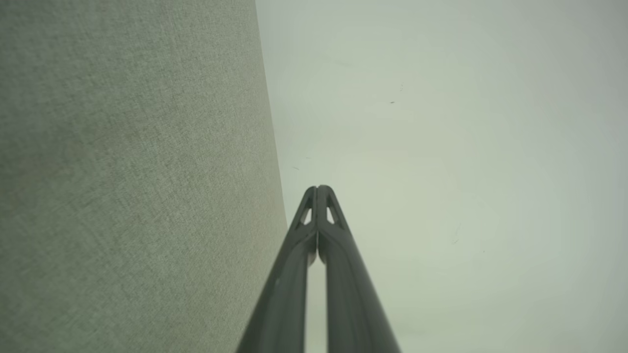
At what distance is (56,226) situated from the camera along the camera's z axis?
0.375 ft

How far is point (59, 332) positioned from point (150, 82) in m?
0.166

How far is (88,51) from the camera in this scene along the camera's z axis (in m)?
0.128

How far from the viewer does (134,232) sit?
160 mm

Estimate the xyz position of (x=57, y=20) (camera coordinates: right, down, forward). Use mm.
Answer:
(-131, -85, 111)

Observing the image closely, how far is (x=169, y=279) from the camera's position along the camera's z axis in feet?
0.630

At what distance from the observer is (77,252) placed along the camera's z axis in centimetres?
12.5

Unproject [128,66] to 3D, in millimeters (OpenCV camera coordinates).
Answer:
(-125, -81, 155)

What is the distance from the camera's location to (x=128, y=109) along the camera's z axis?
15.5 centimetres

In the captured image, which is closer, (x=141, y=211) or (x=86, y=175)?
(x=86, y=175)

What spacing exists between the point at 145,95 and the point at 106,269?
0.122m

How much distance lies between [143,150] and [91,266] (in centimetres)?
8.1

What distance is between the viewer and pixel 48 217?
11.1 cm

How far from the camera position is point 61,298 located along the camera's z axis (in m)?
0.117

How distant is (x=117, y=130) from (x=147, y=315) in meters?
0.134

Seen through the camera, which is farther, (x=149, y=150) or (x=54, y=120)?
(x=149, y=150)

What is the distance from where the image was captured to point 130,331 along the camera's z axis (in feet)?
0.512

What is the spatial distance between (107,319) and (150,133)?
0.418 ft

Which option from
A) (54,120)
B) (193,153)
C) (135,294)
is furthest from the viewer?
(193,153)

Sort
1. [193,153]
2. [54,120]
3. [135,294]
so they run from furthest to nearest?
[193,153] → [135,294] → [54,120]

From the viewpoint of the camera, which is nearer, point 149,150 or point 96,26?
point 96,26

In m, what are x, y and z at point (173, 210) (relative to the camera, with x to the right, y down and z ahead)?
(-0.118, 0.020, 0.197)
